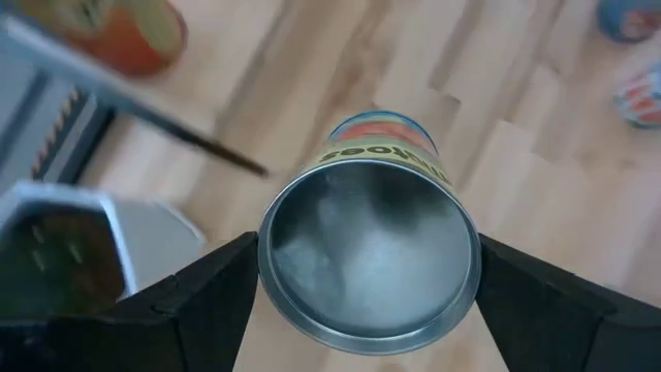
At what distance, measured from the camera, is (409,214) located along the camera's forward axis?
4.70 inches

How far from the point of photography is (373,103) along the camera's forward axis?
381 millimetres

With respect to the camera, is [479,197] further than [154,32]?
Yes

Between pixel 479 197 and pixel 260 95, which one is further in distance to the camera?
pixel 260 95

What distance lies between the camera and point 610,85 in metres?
0.36

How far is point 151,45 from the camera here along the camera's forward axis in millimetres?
216

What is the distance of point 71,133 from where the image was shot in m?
0.40

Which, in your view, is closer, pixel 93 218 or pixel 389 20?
pixel 93 218

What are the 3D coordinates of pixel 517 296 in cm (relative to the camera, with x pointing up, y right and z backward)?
(-2.5, 4.4, -7.9)

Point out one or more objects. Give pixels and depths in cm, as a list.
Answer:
- tomato-labelled blue can [369,257]: 12.4 cm

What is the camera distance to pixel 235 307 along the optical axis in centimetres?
8.4

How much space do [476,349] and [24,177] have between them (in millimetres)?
557

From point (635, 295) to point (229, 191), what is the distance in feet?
1.45

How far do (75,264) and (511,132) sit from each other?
1.372 ft

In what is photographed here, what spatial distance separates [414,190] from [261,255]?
55mm

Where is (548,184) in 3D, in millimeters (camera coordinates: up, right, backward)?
(5, 231, -355)

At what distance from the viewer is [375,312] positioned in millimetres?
121

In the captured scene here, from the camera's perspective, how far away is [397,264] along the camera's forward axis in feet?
0.40
